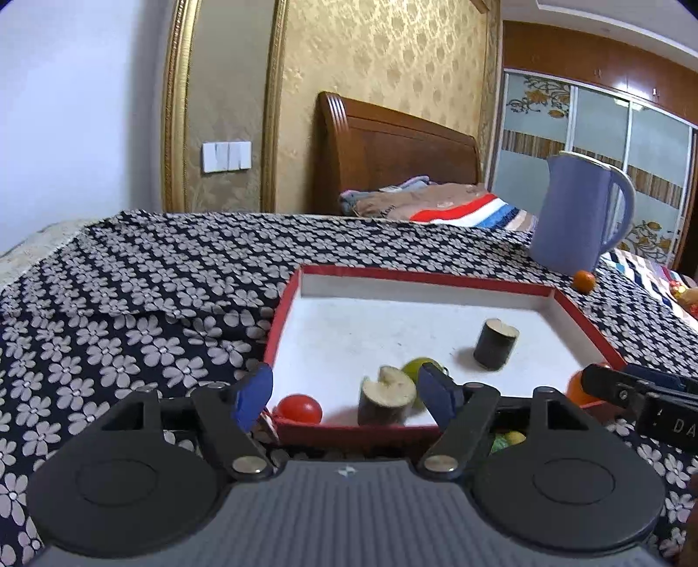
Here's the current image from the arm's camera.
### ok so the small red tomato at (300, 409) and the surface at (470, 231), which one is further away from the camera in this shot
The surface at (470, 231).

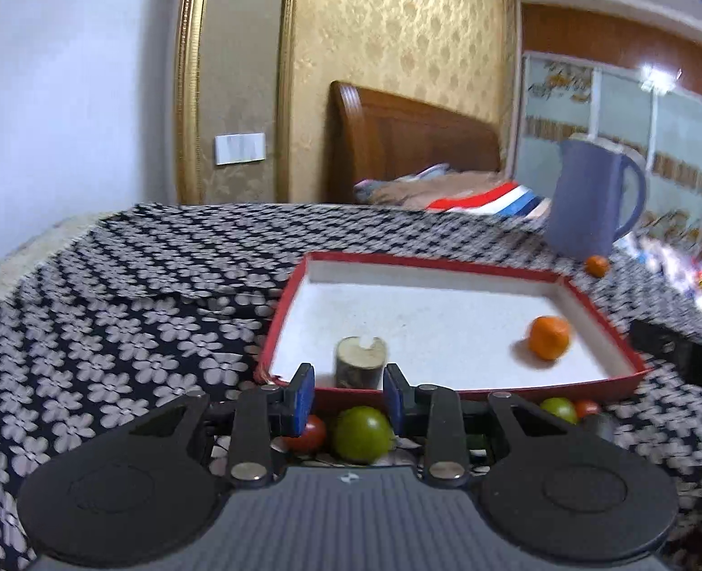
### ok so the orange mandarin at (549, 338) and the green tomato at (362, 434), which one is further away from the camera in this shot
The orange mandarin.

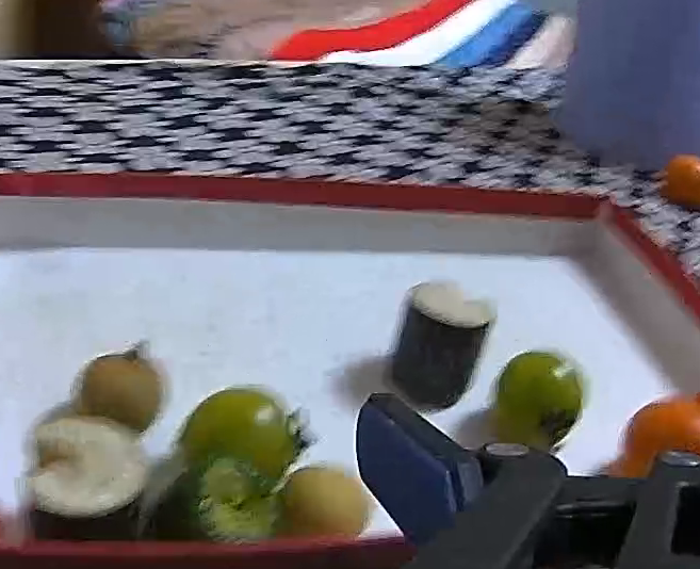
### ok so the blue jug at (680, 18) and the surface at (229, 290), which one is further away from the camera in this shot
The blue jug at (680, 18).

